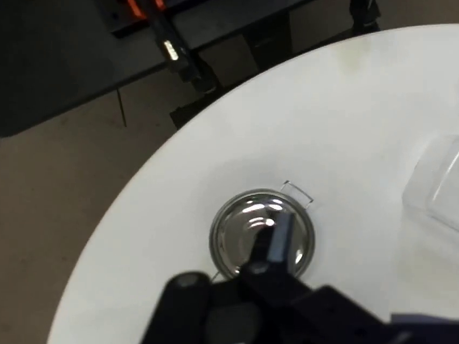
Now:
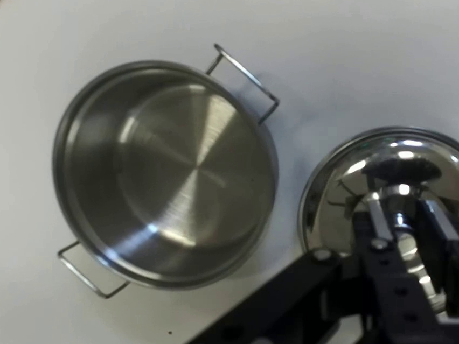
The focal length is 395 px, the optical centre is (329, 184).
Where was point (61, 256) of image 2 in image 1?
hidden
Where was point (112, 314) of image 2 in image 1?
hidden
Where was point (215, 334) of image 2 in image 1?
on the gripper
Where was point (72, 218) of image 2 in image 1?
[219, 265]
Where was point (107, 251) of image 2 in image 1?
hidden
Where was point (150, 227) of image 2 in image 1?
hidden
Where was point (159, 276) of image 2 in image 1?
hidden
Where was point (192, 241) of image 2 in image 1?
hidden
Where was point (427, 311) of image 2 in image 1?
on the gripper
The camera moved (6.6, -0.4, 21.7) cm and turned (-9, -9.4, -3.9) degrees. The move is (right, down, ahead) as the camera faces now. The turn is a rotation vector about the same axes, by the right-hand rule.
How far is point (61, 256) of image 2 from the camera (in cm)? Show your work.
Match in image 1: hidden, so can't triangulate
Estimated depth ≈ 23.0 cm
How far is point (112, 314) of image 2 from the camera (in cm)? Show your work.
Match in image 1: hidden, so can't triangulate
Estimated depth ≈ 23.4 cm
